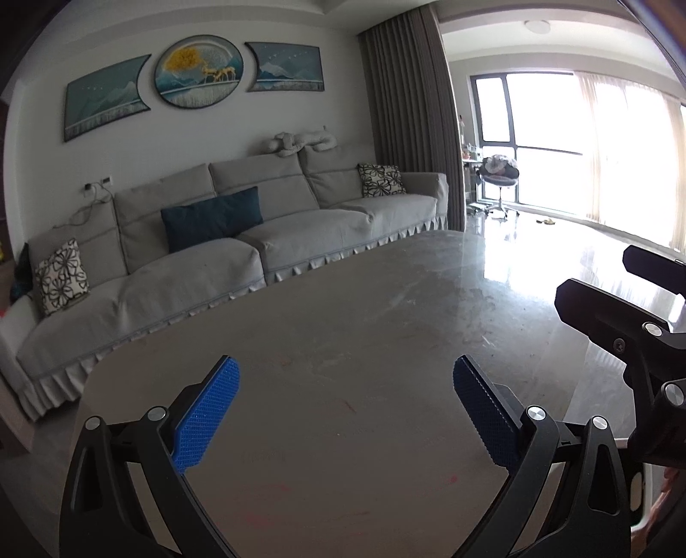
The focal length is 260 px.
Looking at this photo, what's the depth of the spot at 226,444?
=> Its depth is about 26 centimetres.
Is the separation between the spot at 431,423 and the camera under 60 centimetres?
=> Yep
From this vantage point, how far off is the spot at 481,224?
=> Roughly 263 centimetres.
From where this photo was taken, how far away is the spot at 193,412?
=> 7 centimetres from the camera.
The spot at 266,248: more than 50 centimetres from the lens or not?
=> Yep
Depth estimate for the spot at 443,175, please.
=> Looks like 198 centimetres.
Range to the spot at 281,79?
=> Maybe 175 centimetres.
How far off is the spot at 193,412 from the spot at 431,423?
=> ~27 centimetres
